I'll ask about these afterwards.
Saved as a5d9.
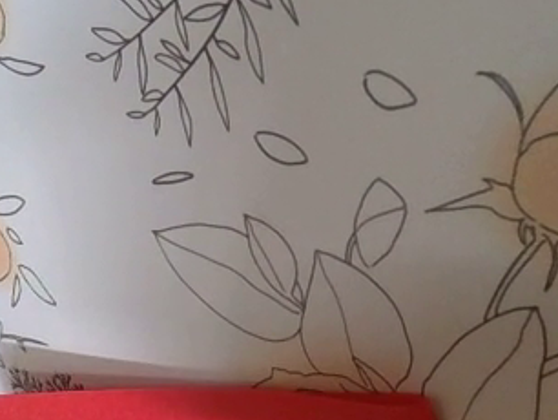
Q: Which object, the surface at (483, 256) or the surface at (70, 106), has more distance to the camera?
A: the surface at (70, 106)
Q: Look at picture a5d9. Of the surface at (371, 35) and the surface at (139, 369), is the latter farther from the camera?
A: yes
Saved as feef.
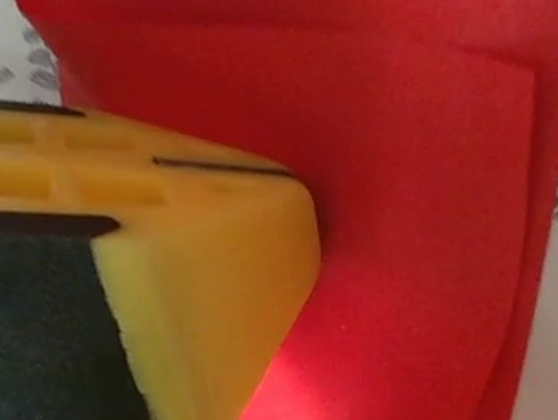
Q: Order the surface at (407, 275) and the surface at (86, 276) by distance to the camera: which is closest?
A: the surface at (86, 276)
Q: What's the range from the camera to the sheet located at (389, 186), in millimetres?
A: approximately 95 millimetres
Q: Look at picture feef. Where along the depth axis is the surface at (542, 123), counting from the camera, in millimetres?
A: approximately 81 millimetres
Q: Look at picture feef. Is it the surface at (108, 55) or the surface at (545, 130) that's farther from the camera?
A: the surface at (108, 55)
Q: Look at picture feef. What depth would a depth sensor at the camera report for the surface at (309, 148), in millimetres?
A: approximately 101 millimetres
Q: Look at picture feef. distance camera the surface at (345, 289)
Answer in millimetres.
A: approximately 105 millimetres
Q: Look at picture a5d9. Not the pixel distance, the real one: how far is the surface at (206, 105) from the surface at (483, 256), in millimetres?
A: approximately 38 millimetres
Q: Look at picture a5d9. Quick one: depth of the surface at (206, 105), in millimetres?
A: approximately 89 millimetres
